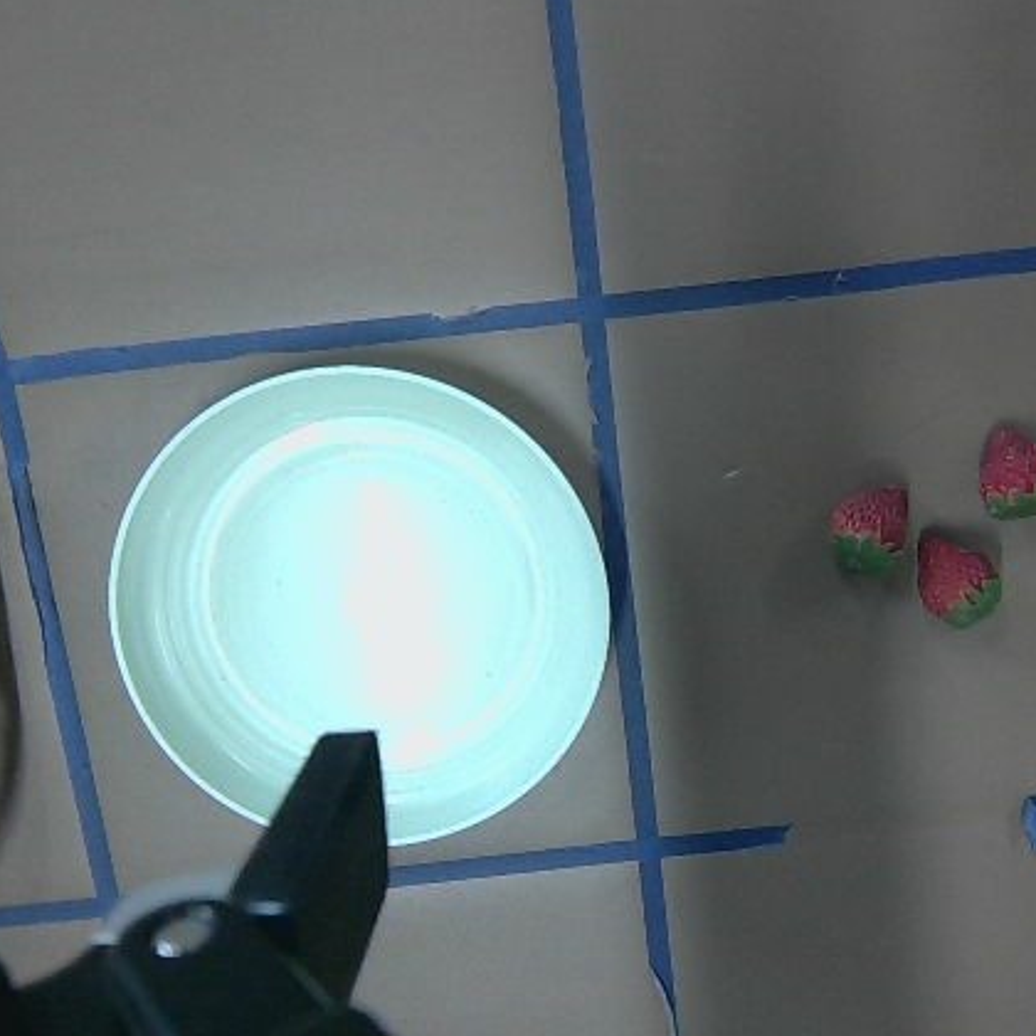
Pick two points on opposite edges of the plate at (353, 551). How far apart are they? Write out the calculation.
Real size ~ 19.8 cm
Edges: (111, 564), (609, 638)
Size in pixels = sqrt((609 - 111)**2 + (638 - 564)**2) = 503 px
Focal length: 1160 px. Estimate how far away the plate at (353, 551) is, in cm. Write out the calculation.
Distance from the camera = focal length * real size / size in pixels = 1160 * 19.8 / 503 = 45.7 cm
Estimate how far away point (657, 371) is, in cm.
46.4
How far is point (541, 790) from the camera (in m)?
0.50
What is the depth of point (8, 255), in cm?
44.7
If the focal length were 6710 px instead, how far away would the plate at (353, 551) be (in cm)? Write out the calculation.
Distance from the camera = focal length * real size / size in pixels = 6710 * 19.8 / 503 = 264.1 cm
